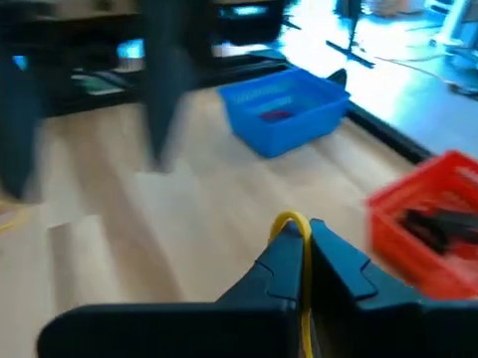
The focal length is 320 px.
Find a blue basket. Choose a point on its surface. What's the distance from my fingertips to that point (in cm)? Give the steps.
Where the fingertips would meet: pixel (307, 233), depth ~ 10.9 cm
Blue basket: pixel (286, 105), depth ~ 50.6 cm
Ahead = object depth - fingertip depth = 50.6 - 10.9 = 39.7 cm
Right of the fingertips ~ 0.6 cm
Down from the fingertips ~ -13.3 cm
Total distance = sqrt(ahead**2 + right**2 + down**2) = sqrt(39.7**2 + 0.6**2 + (-13.3)**2) = 41.9 cm
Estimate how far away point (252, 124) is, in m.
0.393
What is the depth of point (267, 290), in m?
0.060
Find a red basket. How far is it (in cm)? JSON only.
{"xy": [452, 183], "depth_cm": 35.5}
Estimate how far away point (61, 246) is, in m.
0.289
